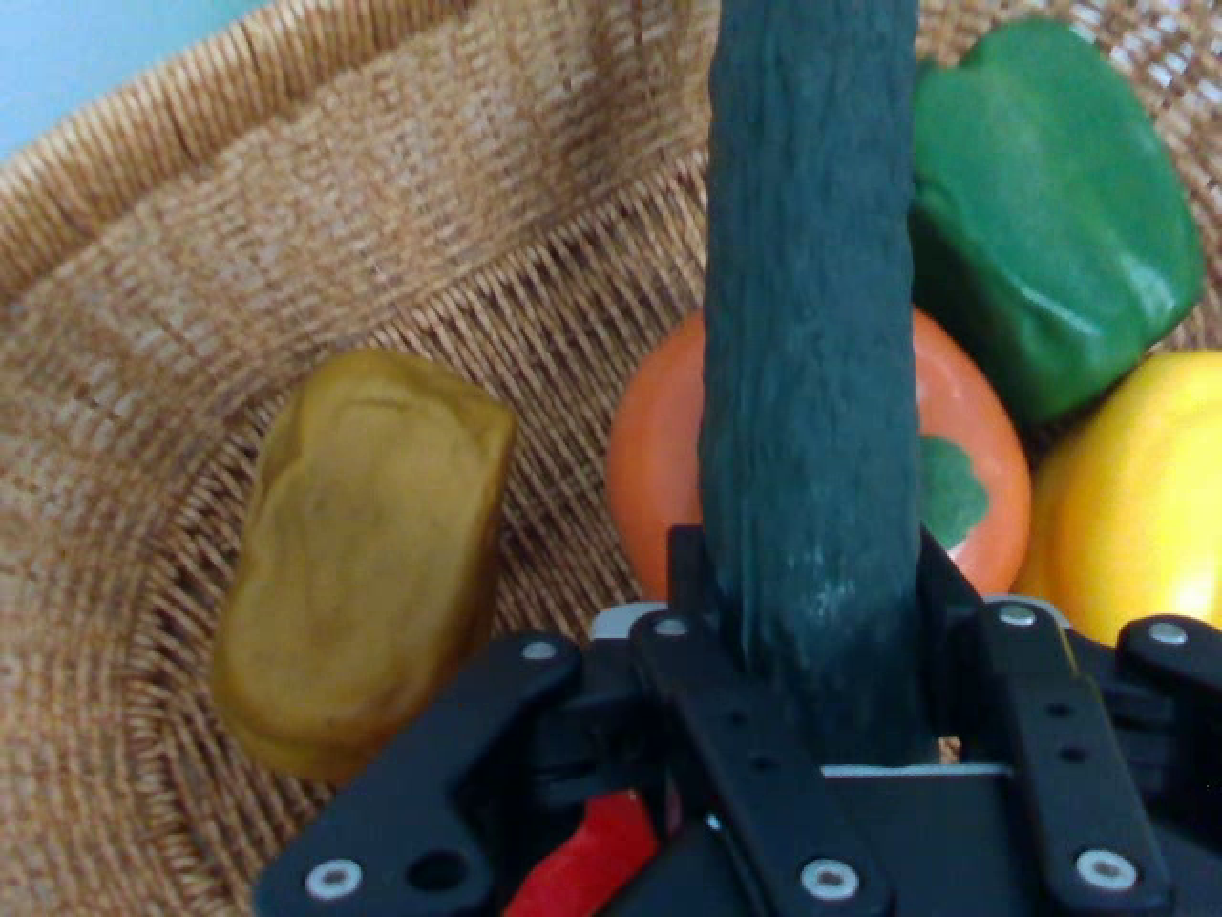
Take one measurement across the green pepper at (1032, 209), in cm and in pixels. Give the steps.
Physical size ≈ 7.5 cm
Endpoints: (959, 66), (1118, 377)
Size in the image = √((1118 - 959)² + (377 - 66)²) = 349 px
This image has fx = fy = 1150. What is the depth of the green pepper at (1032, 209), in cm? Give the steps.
Distance from the camera = focal length × physical size / size in the image = 1150 × 7.5 / 349 = 24.7 cm
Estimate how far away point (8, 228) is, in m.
0.23
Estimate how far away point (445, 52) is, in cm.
26.4
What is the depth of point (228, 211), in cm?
25.8
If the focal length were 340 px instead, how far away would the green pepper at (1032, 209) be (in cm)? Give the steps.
Distance from the camera = focal length × physical size / size in the image = 340 × 7.5 / 349 = 7.3 cm
